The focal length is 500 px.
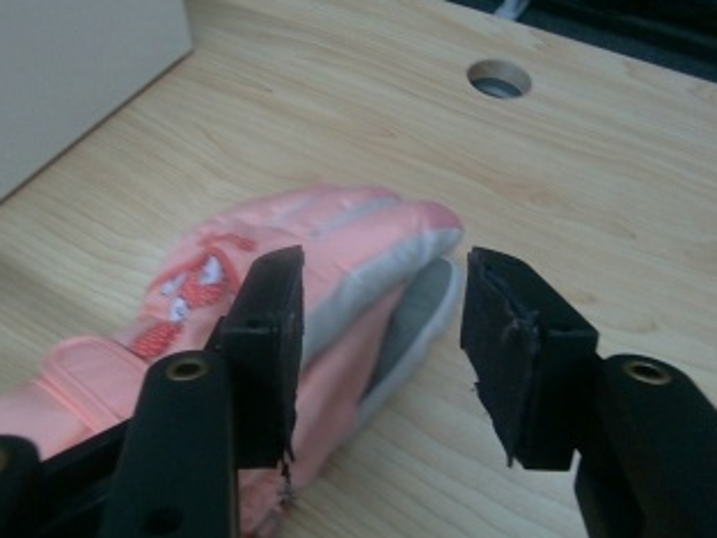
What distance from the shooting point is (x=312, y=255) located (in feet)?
0.566

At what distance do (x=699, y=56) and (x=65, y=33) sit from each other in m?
1.780

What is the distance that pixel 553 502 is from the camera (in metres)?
0.218

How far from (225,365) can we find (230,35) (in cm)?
39.4

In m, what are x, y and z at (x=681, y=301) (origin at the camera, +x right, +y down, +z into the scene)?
(0.179, 0.018, 0.282)

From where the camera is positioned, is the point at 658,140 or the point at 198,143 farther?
the point at 658,140

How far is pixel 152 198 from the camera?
29.7 cm

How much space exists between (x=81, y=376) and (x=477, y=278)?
118mm

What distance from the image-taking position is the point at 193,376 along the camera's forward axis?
0.224ft

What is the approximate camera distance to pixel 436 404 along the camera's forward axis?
0.239 metres

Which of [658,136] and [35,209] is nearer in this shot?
[35,209]

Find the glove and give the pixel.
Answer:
(310,278)

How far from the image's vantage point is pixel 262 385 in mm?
75

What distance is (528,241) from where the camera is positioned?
29.8cm

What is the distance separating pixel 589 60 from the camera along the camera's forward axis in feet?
1.335

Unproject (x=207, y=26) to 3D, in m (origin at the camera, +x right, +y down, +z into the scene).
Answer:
(-0.125, -0.200, 0.402)

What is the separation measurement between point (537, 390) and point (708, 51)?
189.0cm

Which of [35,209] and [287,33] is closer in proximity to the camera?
[35,209]
